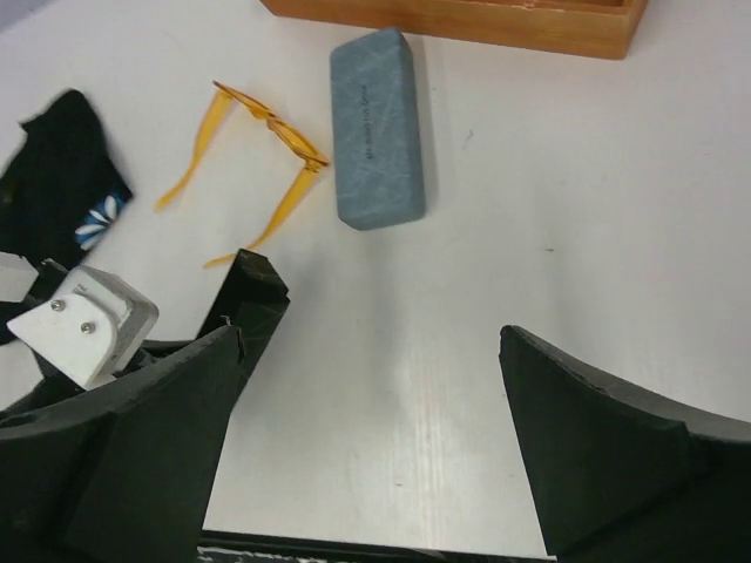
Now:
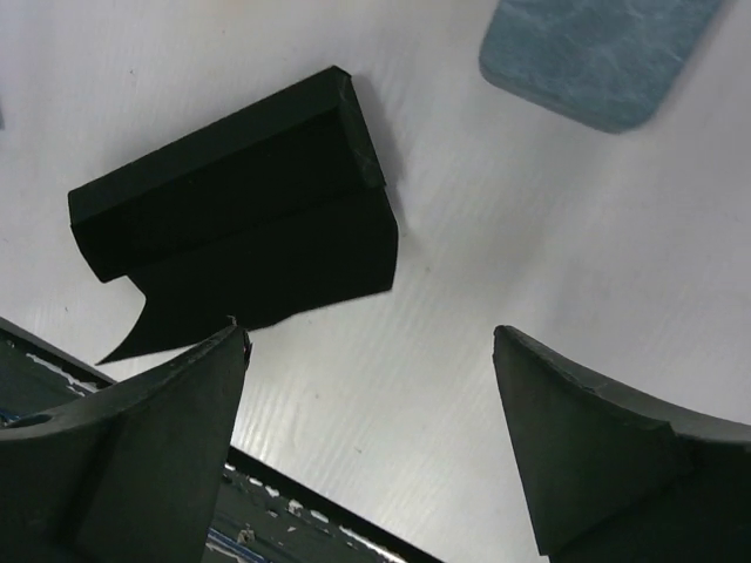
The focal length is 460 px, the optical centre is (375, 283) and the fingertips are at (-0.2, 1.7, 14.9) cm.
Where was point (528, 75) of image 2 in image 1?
[358, 212]
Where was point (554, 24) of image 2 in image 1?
[358, 191]
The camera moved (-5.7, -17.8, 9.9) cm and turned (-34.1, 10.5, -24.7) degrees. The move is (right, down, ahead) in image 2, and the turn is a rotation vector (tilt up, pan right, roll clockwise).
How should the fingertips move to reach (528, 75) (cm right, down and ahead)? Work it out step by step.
Same point in image 1: (358, 212)
Lens distortion: small
Without the rotation = (358, 212) rotated by (34.1, -10.5, 24.7) degrees = (370, -163)
Parallax in y = -163 − 75 = -238 px
Pixels from centre = -163 − 283 = -446 px
Depth = (focal length × move down − pixels from centre × move ahead) ÷ parallax = (460 × (-17.8) − (-446) × 9.9) ÷ (-238) = (-8188 − (-4415.4)) ÷ (-238) = -3772.6 ÷ (-238) = 15.9 cm
Right of the camera = (x − centre x) × depth ÷ focal length = (528 − 375) × 15.9 ÷ 460 = 5.3 cm
Down from the camera = (y − centre y) × depth ÷ focal length = (75 − 283) × 15.9 ÷ 460 = -7.2 cm
From the fingertips = (right, down, depth) − fingertips = (5.3, -7.2, 15.9) − (-0.2, 1.7, 14.9) = (5.5, -8.9, 1.0) cm
Between the fingers? no
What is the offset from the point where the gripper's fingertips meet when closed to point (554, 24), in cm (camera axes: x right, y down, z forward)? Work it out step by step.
Same point in image 1: (358, 191)
Lens distortion: small
Without the rotation = (358, 191) rotated by (34.1, -10.5, 24.7) degrees = (383, -200)
Parallax in y = -200 − 24 = -224 px
Pixels from centre = -200 − 283 = -483 px
Depth = (focal length × move down − pixels from centre × move ahead) ÷ parallax = (460 × (-17.8) − (-483) × 9.9) ÷ (-224) = (-8188 − (-4781.7)) ÷ (-224) = -3406.3 ÷ (-224) = 15.2 cm
Right of the camera ≈ 6.0 cm
Down from the camera ≈ -8.7 cm
From the fingertips = (right, down, depth) − fingertips = (6.0, -8.7, 15.2) − (-0.2, 1.7, 14.9) = (6.2, -10.4, 0.3) cm
Between the fingers? no
